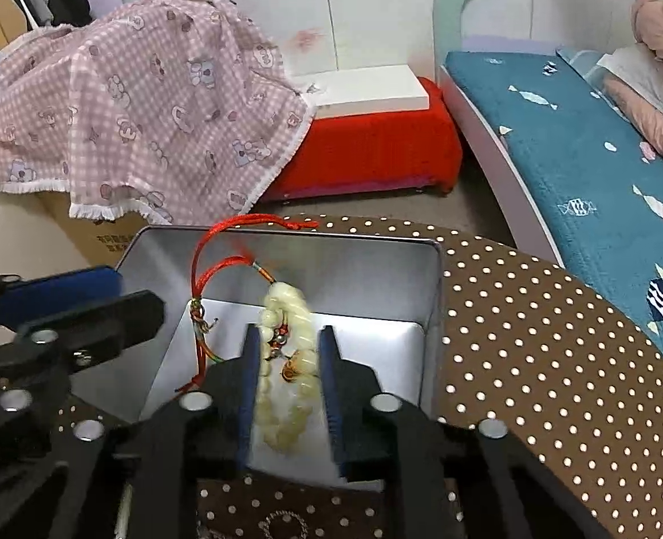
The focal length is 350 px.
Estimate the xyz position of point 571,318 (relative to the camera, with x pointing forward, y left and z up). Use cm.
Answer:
(17.2, -14.2, -3.1)

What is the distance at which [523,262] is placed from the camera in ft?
0.65

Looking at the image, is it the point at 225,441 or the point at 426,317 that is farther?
the point at 426,317

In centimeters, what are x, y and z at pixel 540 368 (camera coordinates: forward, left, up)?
(15.9, -11.2, -5.3)

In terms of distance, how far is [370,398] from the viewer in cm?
8.4

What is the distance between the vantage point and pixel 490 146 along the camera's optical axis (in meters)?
0.83

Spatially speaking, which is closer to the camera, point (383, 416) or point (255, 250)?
point (383, 416)

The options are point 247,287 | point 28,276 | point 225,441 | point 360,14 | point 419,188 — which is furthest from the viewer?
point 419,188

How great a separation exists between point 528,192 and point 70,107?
3.036 ft

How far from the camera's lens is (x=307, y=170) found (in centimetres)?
112.4

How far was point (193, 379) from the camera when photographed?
174 millimetres

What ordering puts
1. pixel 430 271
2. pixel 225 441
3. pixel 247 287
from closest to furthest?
pixel 225 441 < pixel 430 271 < pixel 247 287

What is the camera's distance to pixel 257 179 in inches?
40.46

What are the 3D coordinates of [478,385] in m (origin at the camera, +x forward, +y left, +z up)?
(0.160, -0.075, -0.058)

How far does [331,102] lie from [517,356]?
101.5cm

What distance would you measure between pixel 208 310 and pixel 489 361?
0.534 feet

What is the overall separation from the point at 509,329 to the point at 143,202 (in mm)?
706

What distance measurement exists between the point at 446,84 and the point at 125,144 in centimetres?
105.9

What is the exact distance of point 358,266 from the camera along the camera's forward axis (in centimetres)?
15.3

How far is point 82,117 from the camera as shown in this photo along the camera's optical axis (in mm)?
474

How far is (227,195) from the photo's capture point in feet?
3.07

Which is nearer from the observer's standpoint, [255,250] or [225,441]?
[225,441]

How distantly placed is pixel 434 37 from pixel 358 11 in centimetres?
29.3
